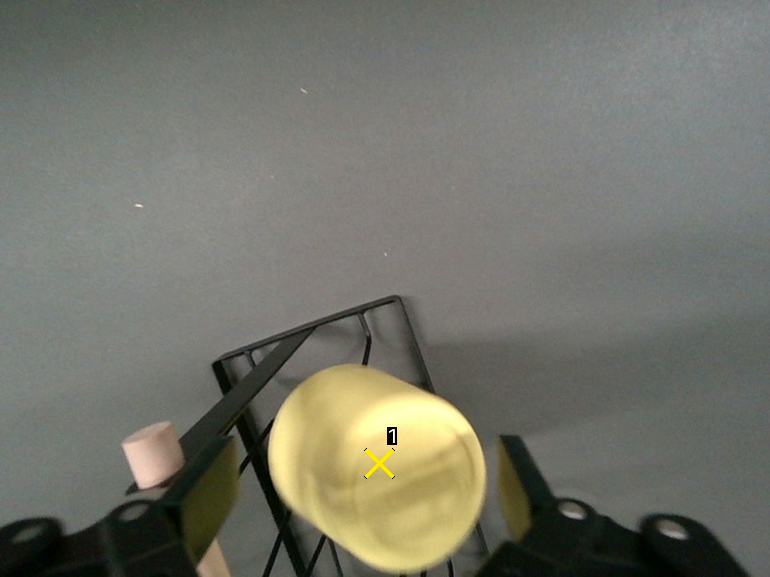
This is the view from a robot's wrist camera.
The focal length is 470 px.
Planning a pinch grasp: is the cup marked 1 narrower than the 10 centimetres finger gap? Yes
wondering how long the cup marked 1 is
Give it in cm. 8.0 centimetres
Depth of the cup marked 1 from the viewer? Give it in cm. 13.8 centimetres
